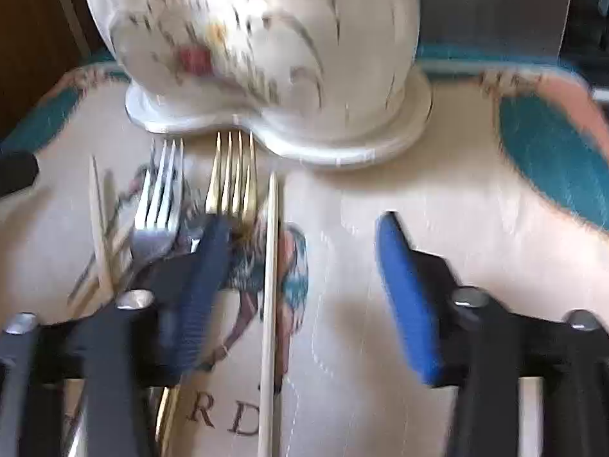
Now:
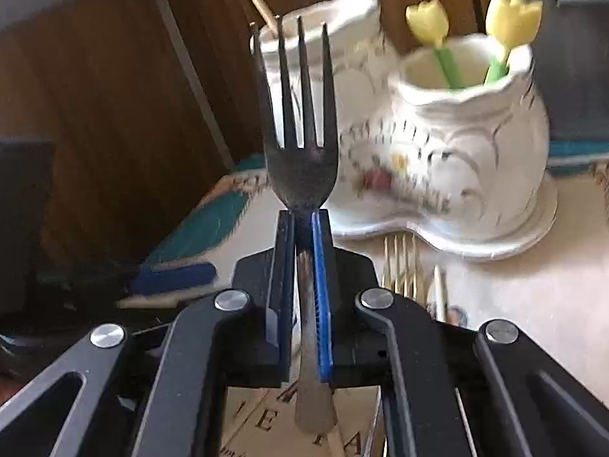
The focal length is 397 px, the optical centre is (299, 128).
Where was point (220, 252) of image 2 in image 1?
[47, 151]
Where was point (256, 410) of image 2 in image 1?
hidden
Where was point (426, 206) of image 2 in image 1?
[253, 93]
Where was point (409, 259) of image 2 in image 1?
[243, 165]
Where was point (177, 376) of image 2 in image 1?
on the gripper
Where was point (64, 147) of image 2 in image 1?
out of view
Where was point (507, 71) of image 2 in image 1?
out of view
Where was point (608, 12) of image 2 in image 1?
out of view
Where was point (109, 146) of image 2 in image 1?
out of view
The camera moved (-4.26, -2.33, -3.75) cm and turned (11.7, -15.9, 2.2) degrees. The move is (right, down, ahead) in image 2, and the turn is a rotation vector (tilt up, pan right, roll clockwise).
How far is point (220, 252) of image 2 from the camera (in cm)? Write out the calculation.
In image 1: (47, 151)
Lens distortion: too large to triangulate
Depth by eye ≈ 30.4 cm
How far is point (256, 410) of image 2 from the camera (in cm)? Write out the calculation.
In image 1: hidden, so can't triangulate
Depth by eye ≈ 17.1 cm
